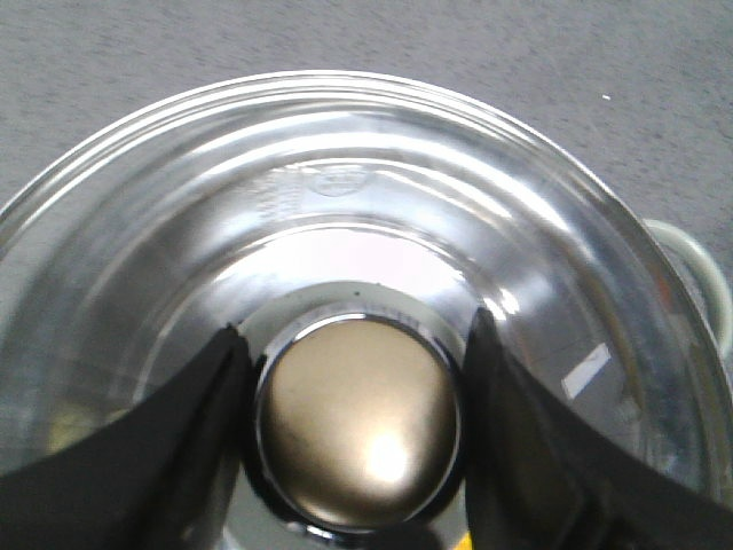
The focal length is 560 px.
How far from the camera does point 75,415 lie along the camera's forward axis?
0.166 meters

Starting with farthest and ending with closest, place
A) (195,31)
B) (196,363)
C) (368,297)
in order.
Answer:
(195,31) → (368,297) → (196,363)

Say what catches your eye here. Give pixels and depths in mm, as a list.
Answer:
- lid (345,195): 184 mm

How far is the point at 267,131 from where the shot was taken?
17.2 centimetres

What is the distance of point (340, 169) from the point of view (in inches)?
7.06

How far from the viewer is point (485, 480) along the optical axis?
0.102 meters

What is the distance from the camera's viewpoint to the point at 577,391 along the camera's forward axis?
188 mm

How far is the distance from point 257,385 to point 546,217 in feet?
0.364

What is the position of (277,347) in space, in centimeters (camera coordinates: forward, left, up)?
(10.9, 1.7, -1.9)

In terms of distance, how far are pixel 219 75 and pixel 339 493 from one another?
32.5cm

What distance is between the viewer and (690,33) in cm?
43.4

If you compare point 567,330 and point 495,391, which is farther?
point 567,330

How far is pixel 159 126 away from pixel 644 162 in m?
0.339

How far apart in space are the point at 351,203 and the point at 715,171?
1.075 feet

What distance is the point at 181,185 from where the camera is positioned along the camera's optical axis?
0.171 meters

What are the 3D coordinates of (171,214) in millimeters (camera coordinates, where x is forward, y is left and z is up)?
(173, 60, 11)

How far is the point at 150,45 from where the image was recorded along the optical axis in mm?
369

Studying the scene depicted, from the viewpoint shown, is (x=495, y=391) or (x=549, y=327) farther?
(x=549, y=327)
